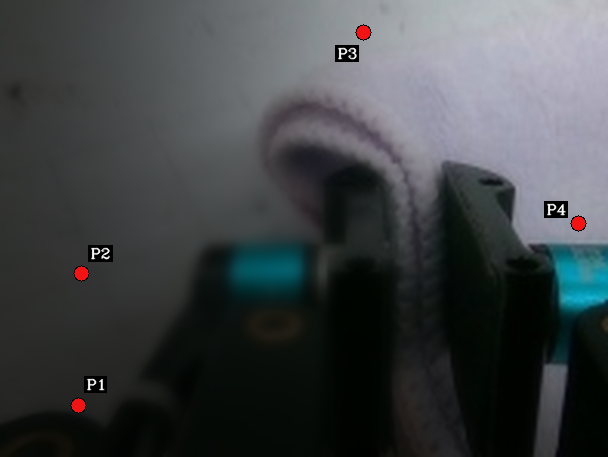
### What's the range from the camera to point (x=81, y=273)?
11.6 cm

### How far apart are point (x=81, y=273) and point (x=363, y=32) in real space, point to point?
8.5 cm

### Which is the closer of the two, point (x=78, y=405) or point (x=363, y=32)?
Point (x=78, y=405)

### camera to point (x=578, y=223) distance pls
14.1 cm

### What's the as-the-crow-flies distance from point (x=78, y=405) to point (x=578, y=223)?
10.3 cm

